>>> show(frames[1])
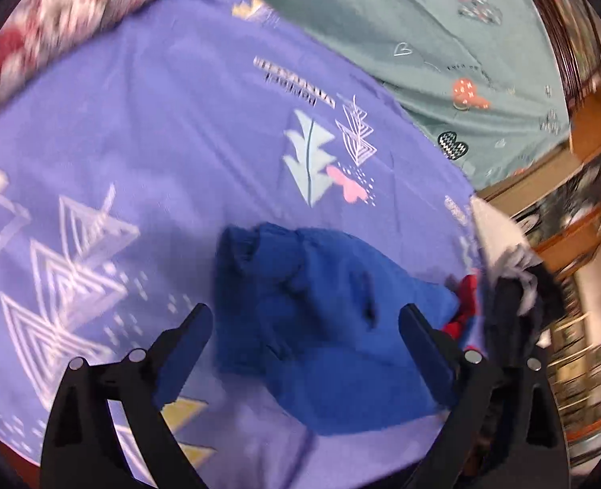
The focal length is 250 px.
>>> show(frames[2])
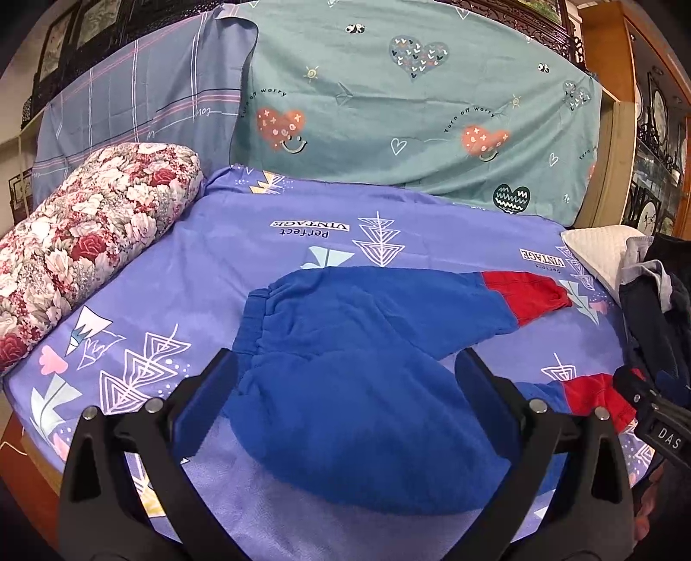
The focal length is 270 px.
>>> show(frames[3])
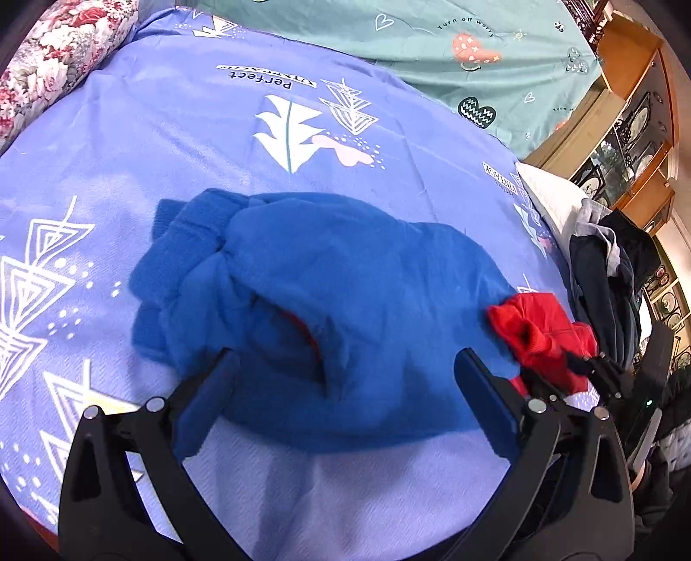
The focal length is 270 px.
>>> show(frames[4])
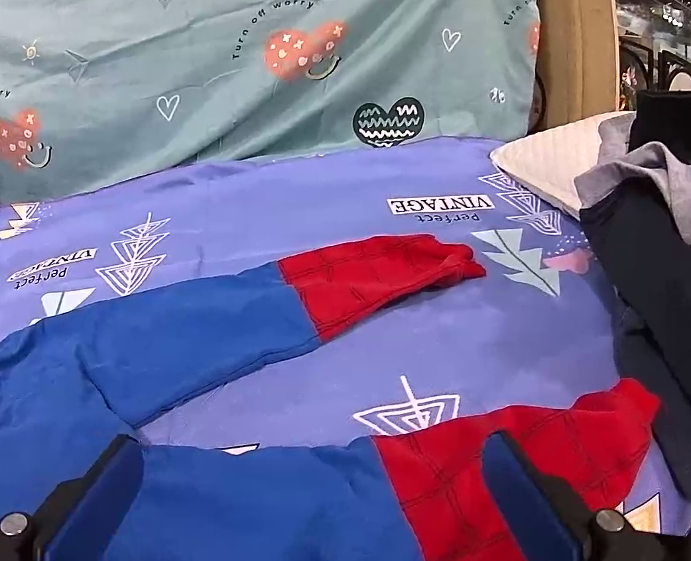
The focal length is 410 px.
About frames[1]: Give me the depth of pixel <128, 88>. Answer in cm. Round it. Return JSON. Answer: {"result_cm": 19}
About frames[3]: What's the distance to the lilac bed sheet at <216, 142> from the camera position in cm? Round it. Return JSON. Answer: {"result_cm": 23}
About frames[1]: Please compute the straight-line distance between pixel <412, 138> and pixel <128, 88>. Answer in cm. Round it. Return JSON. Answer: {"result_cm": 65}
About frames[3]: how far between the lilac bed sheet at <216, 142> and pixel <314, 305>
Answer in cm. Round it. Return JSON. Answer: {"result_cm": 21}
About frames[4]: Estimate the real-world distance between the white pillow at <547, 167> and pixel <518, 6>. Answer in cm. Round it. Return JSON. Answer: {"result_cm": 41}
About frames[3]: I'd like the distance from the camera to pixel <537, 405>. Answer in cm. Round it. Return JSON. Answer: {"result_cm": 6}
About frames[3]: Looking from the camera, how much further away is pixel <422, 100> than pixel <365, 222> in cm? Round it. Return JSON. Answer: {"result_cm": 34}
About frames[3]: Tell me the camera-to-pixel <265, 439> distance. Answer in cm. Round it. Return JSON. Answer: {"result_cm": 11}
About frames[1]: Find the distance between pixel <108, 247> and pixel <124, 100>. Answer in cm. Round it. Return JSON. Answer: {"result_cm": 18}
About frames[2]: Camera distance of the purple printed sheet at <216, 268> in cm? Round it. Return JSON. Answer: {"result_cm": 45}
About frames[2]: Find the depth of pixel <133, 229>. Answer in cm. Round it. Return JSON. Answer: {"result_cm": 43}
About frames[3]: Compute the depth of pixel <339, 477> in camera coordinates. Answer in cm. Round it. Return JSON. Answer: {"result_cm": 10}
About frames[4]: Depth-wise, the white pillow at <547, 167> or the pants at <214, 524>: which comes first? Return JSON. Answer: {"result": "pants"}
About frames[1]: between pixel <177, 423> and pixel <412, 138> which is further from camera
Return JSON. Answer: {"result": "pixel <412, 138>"}
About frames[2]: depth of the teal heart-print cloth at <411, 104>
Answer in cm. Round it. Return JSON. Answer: {"result_cm": 60}
